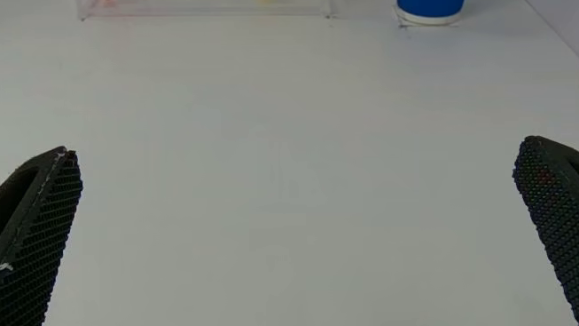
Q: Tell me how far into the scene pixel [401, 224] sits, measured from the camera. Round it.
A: ~32 cm
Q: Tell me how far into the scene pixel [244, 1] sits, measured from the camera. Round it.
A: ~55 cm
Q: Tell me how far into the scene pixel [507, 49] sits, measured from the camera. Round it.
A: ~50 cm
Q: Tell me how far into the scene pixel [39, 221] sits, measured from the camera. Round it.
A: ~10 cm
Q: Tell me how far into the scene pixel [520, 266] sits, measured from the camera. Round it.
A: ~30 cm
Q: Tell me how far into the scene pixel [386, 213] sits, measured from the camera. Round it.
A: ~33 cm
